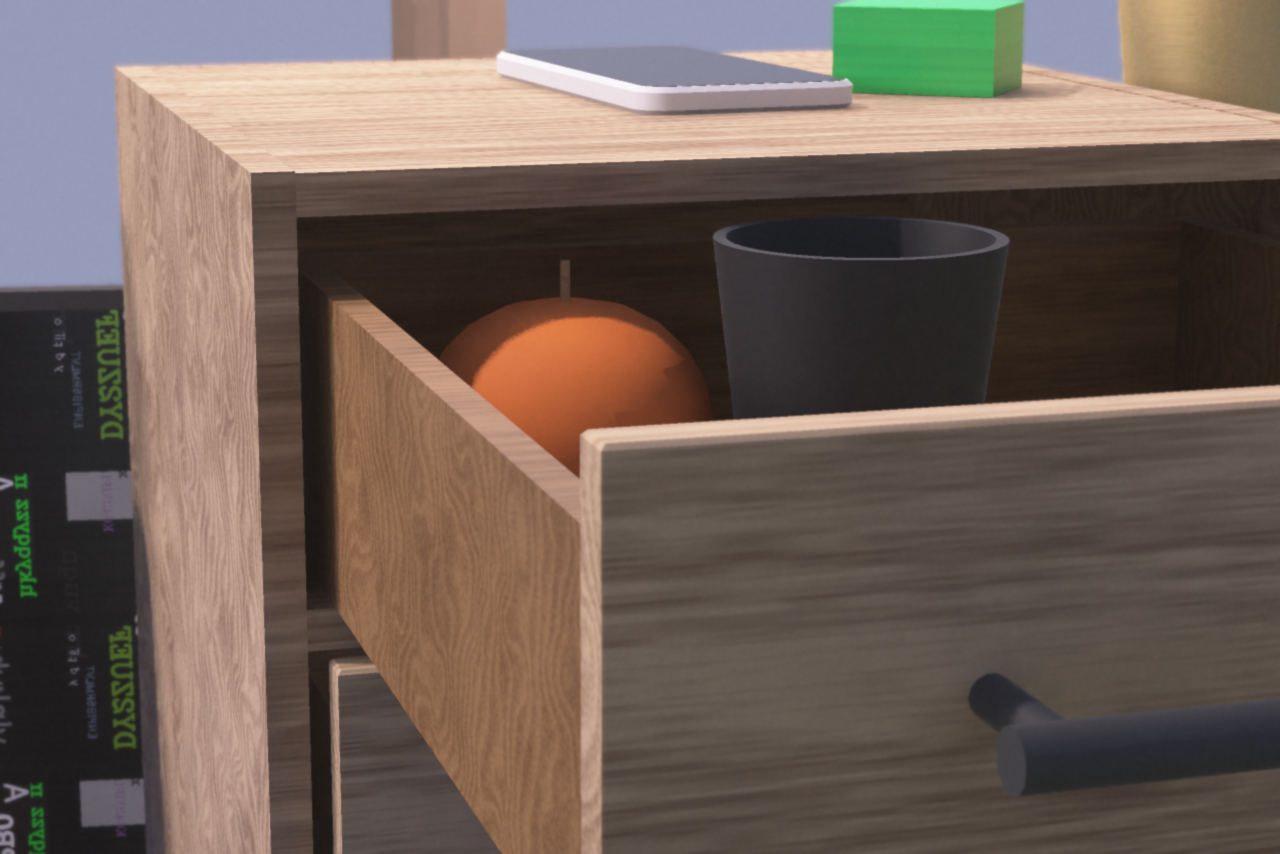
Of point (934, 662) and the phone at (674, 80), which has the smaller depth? point (934, 662)
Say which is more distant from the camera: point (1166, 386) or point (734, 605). point (1166, 386)
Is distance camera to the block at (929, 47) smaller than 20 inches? no
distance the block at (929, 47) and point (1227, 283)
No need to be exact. 5 inches
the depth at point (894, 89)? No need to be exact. 32 inches
